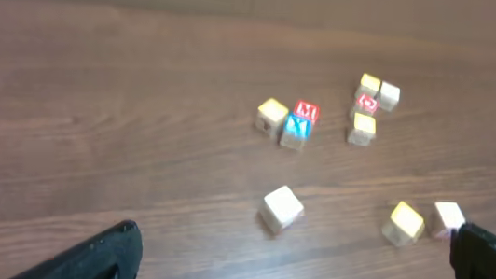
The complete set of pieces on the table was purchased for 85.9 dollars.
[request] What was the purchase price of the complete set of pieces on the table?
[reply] The complete set was purchased for 85.9 dollars.
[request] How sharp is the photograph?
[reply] It is somewhat blurry
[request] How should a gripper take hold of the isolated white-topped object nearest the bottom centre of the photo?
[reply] Gently, by two opposite sides
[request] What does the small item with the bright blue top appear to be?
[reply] A small cube-shaped block
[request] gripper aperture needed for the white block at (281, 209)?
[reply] Best guess: 4.1 centimeters.
